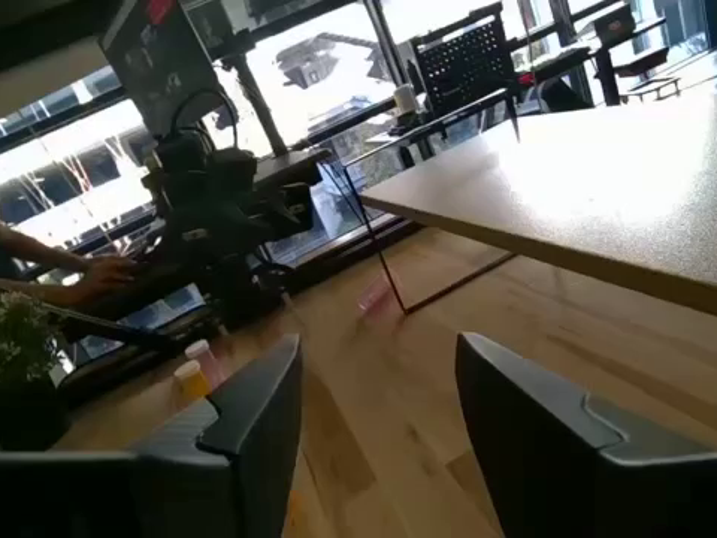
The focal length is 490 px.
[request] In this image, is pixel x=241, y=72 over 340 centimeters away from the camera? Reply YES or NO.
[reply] NO
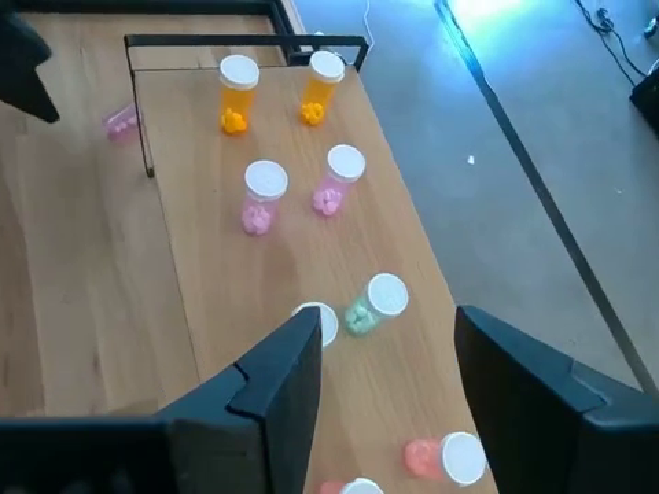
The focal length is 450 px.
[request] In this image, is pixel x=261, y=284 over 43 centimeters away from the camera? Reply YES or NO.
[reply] NO
